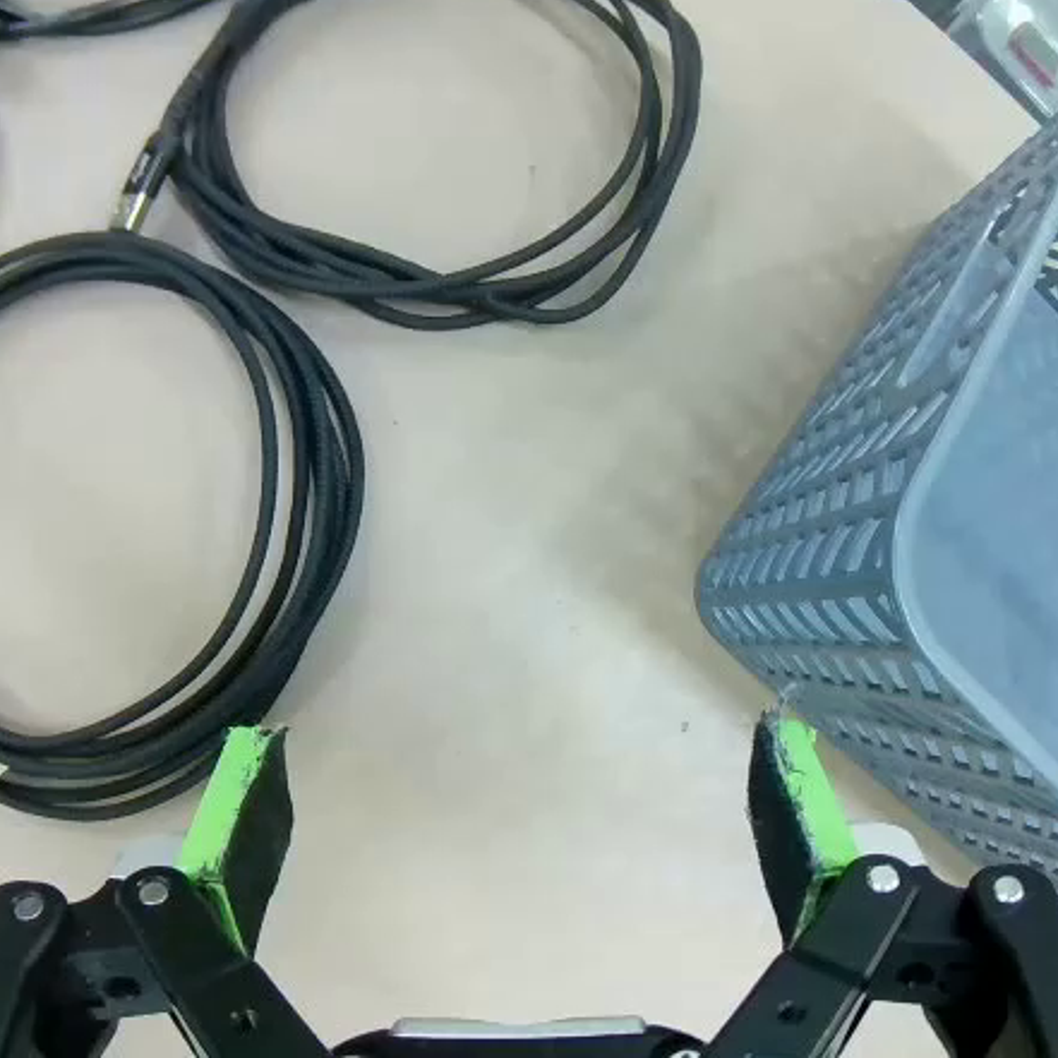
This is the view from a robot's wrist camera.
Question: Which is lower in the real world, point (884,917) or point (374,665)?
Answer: The one that's lower is point (374,665).

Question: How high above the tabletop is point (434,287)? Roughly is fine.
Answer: Measured up from the tabletop, point (434,287) is at 2 centimetres.

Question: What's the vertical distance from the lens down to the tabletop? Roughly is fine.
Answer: The lens's height over the tabletop is 25 centimetres.

